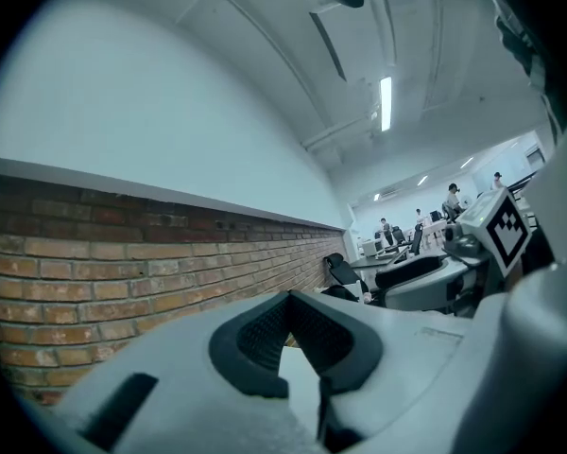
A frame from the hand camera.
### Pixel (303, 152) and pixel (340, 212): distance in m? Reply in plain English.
About 1.87 meters.

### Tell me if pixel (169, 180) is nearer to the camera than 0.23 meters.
no

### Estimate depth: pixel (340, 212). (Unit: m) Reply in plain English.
Depth: 3.31 meters.

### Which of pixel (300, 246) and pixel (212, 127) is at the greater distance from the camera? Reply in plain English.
Pixel (300, 246), it's more distant.

